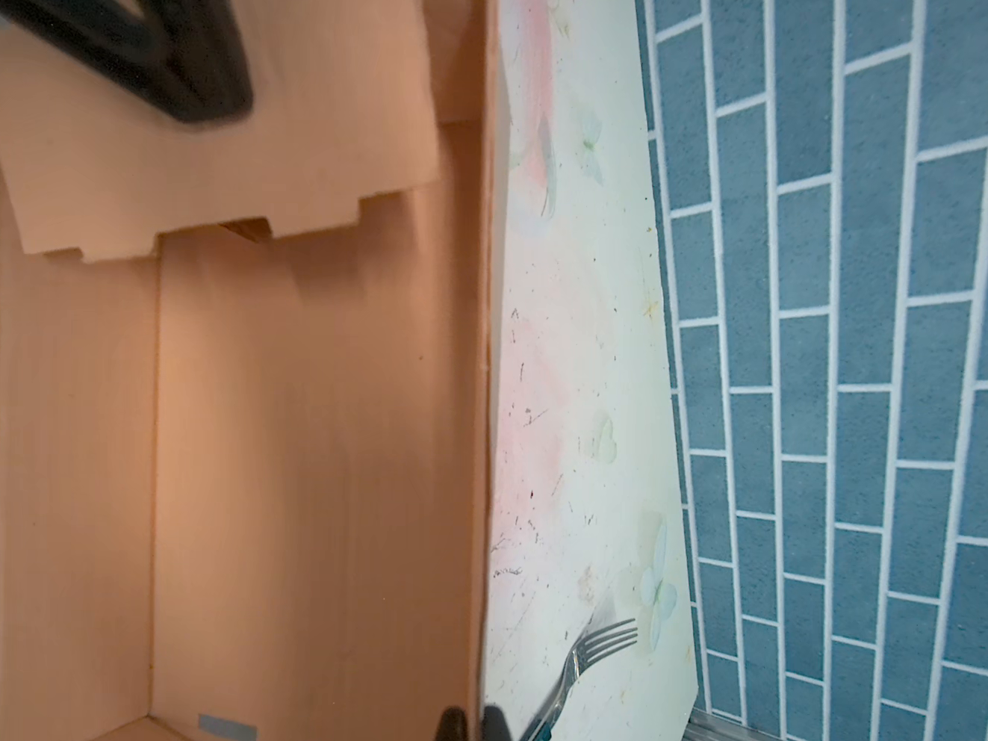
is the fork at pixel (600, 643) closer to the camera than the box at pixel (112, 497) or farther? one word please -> Farther.
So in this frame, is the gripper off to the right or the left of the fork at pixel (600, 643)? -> Left.
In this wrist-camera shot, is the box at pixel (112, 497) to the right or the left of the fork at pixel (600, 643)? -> Left.
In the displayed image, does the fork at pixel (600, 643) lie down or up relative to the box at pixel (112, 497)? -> Down.
